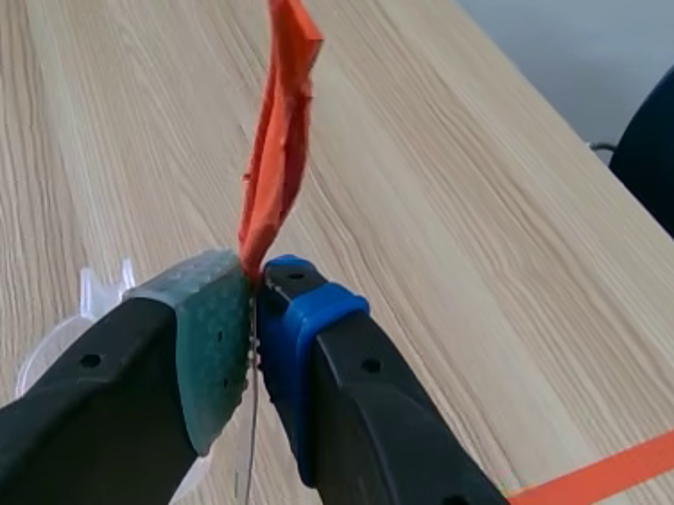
How much distance separates the camera from the point at <613, 265>?
=> Maybe 19.8 inches.
Compute the depth of the point at <588, 384> in camera coordinates.
=> It's 17.4 inches away.
Estimate how far from the lens the point at <443, 136> is.
=> Looks like 23.1 inches.
Now determine: the point at <601, 475> or the point at <502, 310>, which is farther from the camera?
=> I think the point at <502, 310>.
